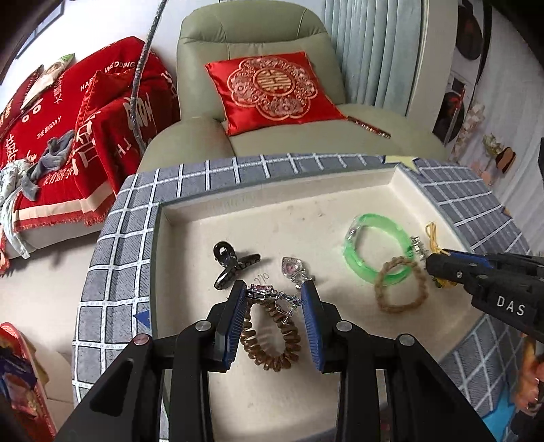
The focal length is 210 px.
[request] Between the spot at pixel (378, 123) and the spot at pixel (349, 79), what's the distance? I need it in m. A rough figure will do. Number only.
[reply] 0.50
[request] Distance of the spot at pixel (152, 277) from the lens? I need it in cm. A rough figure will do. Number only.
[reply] 13
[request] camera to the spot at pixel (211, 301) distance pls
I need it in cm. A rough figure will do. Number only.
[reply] 15
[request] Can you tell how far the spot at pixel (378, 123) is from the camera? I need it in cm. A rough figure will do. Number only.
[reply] 62
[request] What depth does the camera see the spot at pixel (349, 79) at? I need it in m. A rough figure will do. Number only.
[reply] 0.87
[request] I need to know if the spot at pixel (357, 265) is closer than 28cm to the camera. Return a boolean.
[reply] True
